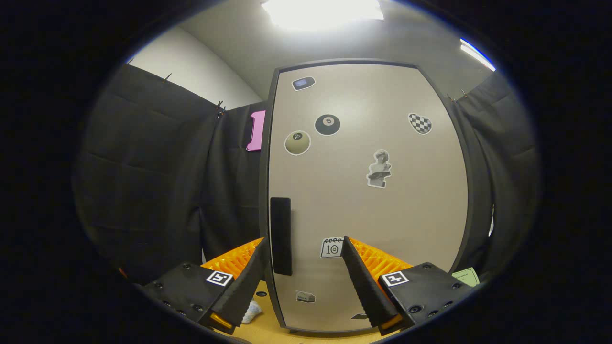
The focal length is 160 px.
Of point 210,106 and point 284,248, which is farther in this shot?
point 210,106

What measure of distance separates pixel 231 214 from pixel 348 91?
33.94 inches

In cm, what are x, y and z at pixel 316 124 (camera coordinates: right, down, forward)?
(1.8, -10.2, 25.4)

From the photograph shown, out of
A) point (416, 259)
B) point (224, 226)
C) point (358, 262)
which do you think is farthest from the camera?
point (224, 226)

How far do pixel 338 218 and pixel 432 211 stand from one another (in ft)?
0.523

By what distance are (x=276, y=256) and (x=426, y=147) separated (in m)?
0.309

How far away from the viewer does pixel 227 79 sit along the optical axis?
4.988 feet

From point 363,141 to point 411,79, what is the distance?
9.24 inches

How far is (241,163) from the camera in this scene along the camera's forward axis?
0.862 m

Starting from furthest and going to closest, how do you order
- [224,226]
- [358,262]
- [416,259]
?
1. [224,226]
2. [416,259]
3. [358,262]

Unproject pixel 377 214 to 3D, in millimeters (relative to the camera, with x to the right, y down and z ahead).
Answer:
(106, 66, 202)

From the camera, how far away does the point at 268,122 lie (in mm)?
283

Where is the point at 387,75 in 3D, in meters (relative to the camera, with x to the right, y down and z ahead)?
(0.179, -0.251, 0.230)

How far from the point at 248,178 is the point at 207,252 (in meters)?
0.655

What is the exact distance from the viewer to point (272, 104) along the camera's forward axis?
0.290 meters

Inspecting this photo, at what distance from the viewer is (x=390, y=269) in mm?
77

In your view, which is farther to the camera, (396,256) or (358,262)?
(396,256)

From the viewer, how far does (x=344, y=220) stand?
0.214 m

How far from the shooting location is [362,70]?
0.817 feet

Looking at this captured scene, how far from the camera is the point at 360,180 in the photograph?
21.9 centimetres

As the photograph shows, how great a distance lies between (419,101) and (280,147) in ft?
0.967

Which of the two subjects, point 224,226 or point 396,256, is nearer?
point 396,256

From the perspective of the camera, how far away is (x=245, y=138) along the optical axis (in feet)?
2.975
